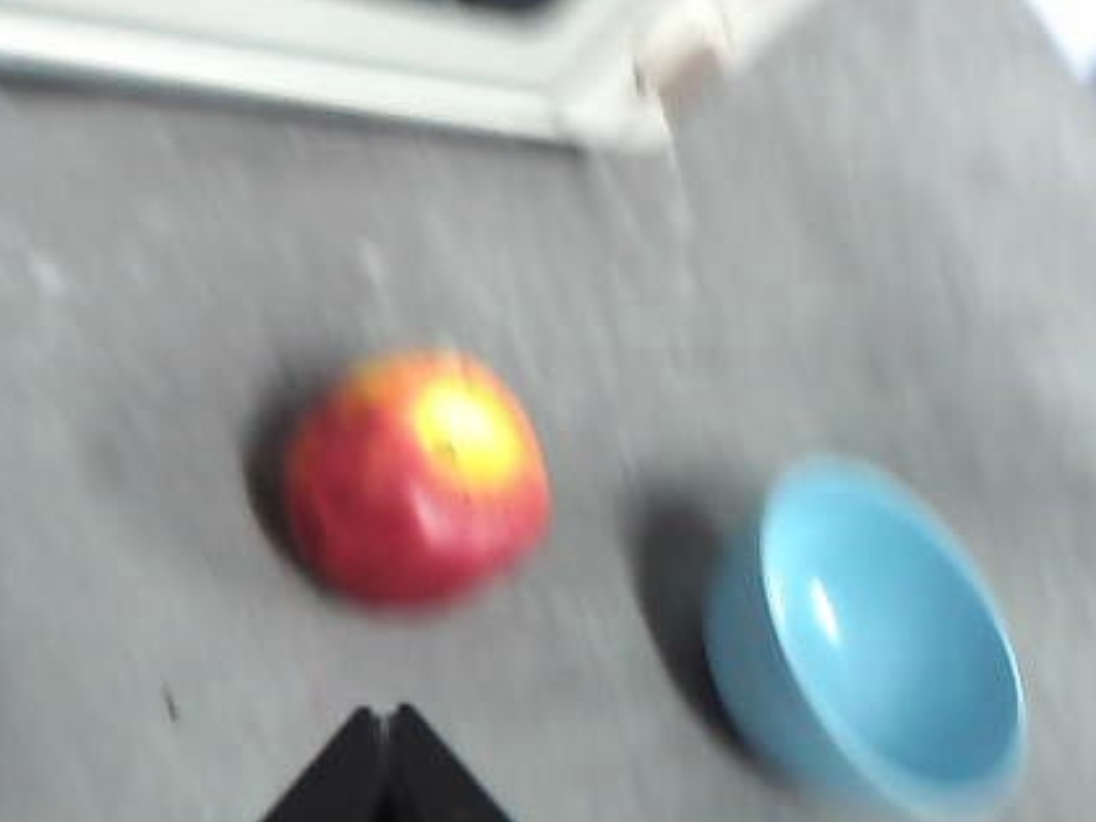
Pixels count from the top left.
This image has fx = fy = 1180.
What's the depth of the apple located at (418,476) in this frame, in inches? No need to be exact. Format: JSON
Answer:
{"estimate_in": 13}
Across, is the apple located at (418,476) bigger than 2 inches? Format: JSON
Answer:
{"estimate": true}
